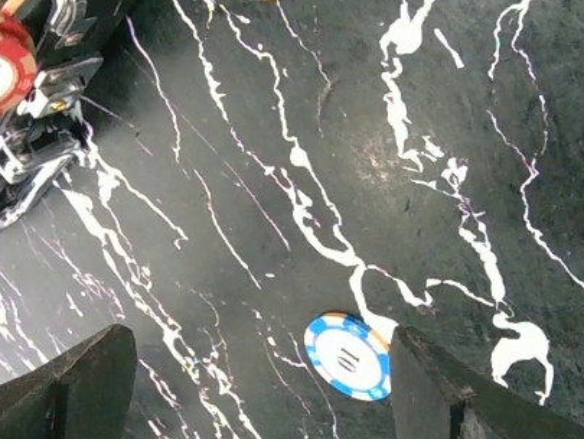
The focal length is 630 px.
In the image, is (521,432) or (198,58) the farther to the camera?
(198,58)

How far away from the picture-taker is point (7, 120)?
22.3 cm

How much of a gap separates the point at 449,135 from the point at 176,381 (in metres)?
0.224

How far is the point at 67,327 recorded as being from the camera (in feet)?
1.259

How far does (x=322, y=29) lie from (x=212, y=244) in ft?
0.355

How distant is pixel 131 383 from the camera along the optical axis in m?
0.146

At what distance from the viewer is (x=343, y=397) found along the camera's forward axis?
25.6 cm

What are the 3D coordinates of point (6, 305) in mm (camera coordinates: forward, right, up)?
(426, -197, -59)

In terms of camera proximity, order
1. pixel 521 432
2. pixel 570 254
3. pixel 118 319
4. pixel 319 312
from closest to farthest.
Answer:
pixel 521 432 < pixel 570 254 < pixel 319 312 < pixel 118 319

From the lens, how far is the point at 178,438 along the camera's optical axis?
1.217 feet

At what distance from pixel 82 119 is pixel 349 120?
13.2cm

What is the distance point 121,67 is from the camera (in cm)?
23.6

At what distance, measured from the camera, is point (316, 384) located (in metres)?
0.262

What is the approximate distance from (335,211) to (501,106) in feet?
0.221

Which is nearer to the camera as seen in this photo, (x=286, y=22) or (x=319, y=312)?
(x=286, y=22)

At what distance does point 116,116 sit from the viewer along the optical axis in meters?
0.252

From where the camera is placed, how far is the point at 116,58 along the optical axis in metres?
0.235

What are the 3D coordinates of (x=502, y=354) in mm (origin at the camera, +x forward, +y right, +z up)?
(196, 67, -43)

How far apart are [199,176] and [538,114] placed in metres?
0.129

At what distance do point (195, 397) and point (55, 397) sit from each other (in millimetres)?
244

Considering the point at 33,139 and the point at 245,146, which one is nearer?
the point at 245,146

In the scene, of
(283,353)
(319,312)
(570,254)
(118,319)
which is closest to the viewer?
(570,254)

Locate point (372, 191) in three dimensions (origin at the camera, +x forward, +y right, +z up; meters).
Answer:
(0.196, 0.025, 0.008)
